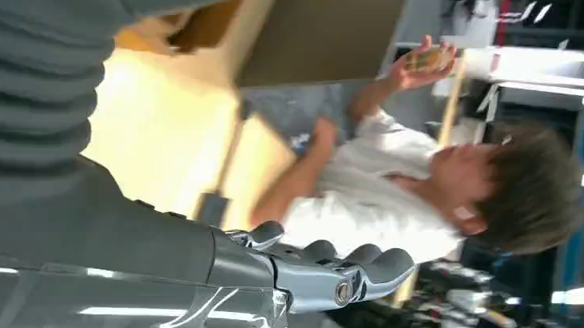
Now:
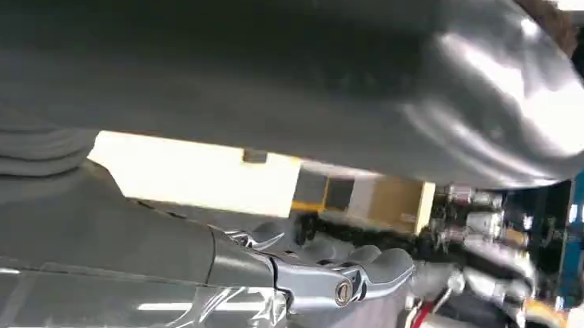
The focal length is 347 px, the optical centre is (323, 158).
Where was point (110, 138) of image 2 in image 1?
out of view
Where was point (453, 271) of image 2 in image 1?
out of view
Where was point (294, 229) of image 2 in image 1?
hidden
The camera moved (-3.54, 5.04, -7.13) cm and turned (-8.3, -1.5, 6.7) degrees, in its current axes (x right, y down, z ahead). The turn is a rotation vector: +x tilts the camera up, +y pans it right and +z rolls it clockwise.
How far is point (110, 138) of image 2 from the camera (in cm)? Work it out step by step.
Same point in image 1: out of view, so can't triangulate
Depth by eye ≈ 35.7 cm
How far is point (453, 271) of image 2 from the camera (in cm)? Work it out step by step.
Same point in image 1: out of view, so can't triangulate
Depth by eye ≈ 172.5 cm
